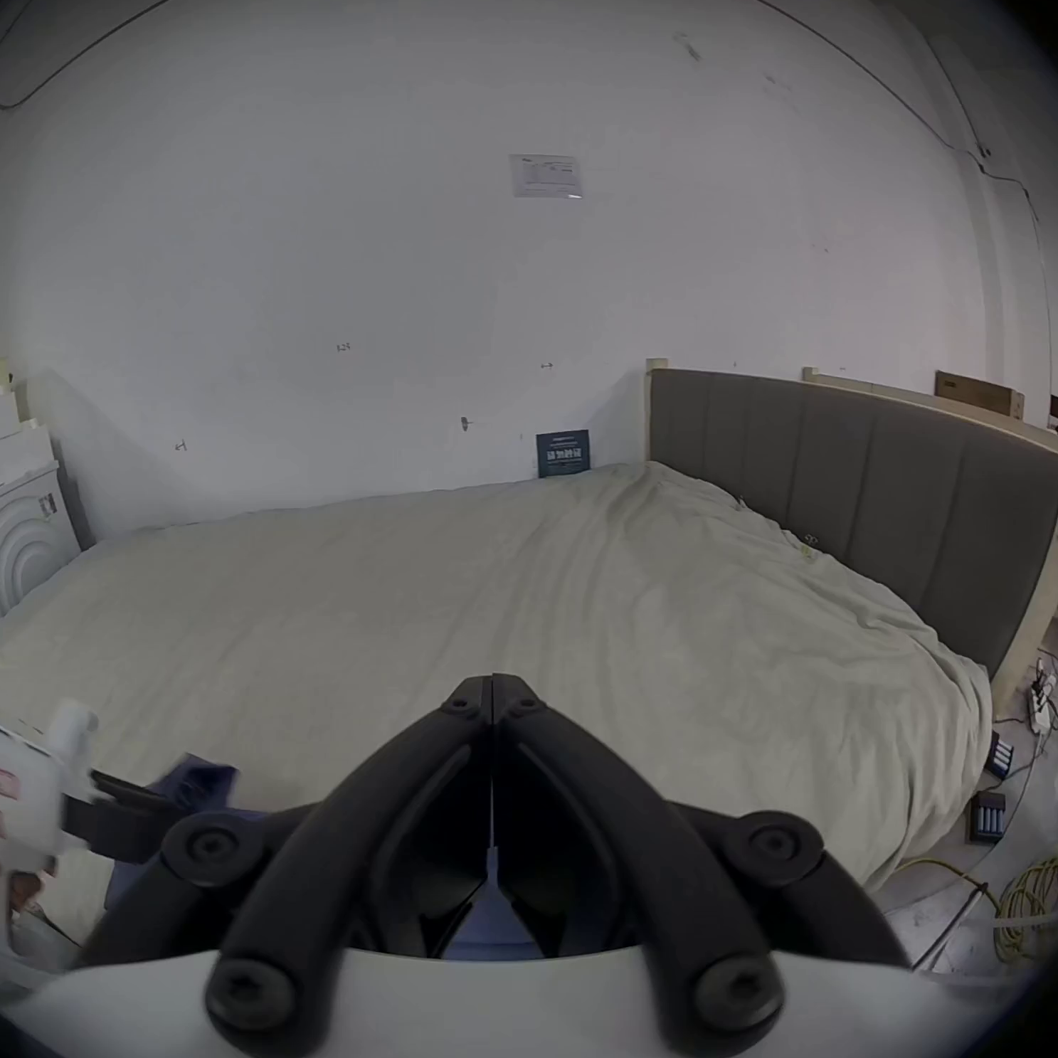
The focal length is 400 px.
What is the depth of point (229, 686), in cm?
44.3
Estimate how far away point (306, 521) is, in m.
1.03
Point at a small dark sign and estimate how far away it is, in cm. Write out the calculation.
Position in the image: (562, 452)
Edge pixels: (536, 456), (590, 451)
Apparent span = sqrt((590 - 536)^2 + (456 - 451)^2) = 54 px
True span ≈ 18.4 cm
Distance = focal length * true span / apparent span = 400 * 18.4 / 54 = 136.3 cm
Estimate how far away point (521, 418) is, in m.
1.25
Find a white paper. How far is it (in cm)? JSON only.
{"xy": [548, 176], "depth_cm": 97.7}
